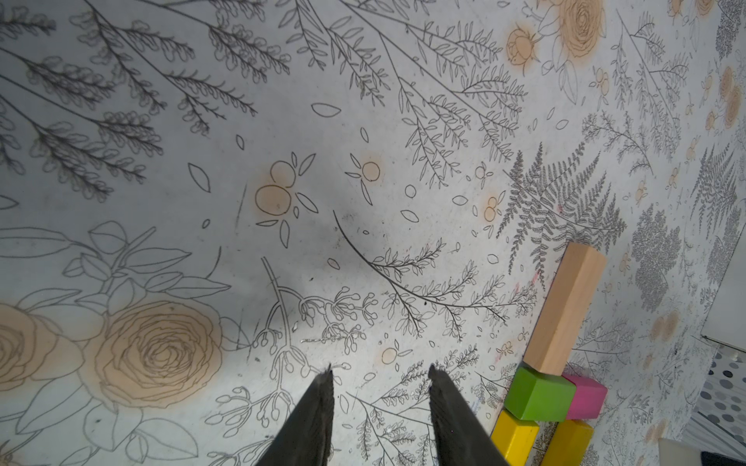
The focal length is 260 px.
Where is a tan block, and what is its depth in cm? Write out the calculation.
Position in the image: (565, 310)
Edges: (540, 371), (590, 246)
Size in pixels = √((590 - 540)² + (371 - 246)²) = 135 px
Actual size ≈ 8.7 cm
Distance = focal length × actual size / size in pixels = 260 × 8.7 / 135 = 16.8 cm
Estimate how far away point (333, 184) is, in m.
0.108
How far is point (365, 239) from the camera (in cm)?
11.9
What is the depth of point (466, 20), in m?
0.122
